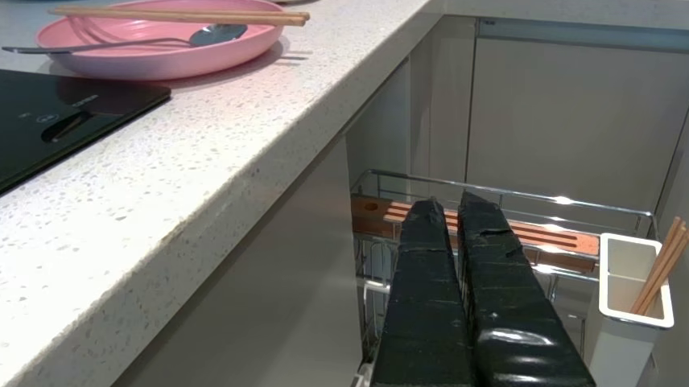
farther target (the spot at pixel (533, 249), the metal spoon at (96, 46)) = spot at pixel (533, 249)
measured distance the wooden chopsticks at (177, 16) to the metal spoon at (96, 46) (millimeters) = 79
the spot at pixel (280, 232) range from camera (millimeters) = 390
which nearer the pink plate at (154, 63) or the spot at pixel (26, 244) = spot at pixel (26, 244)
